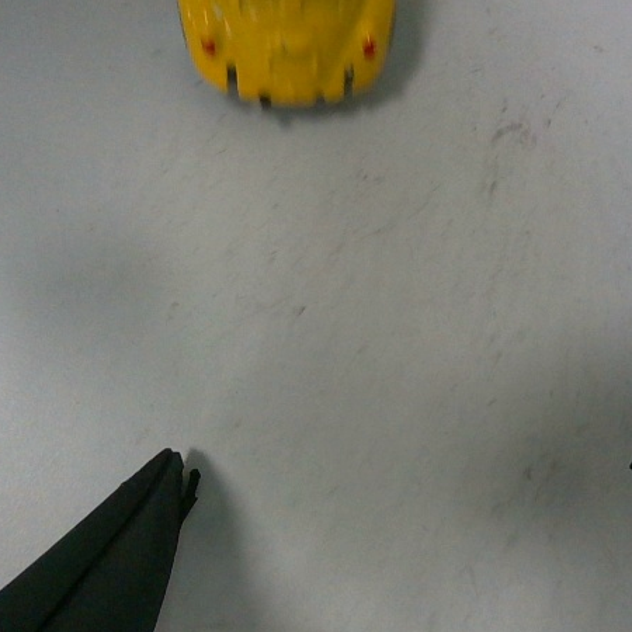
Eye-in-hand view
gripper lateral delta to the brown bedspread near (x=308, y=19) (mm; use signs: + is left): not in this picture
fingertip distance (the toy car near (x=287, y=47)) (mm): 81
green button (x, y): not visible
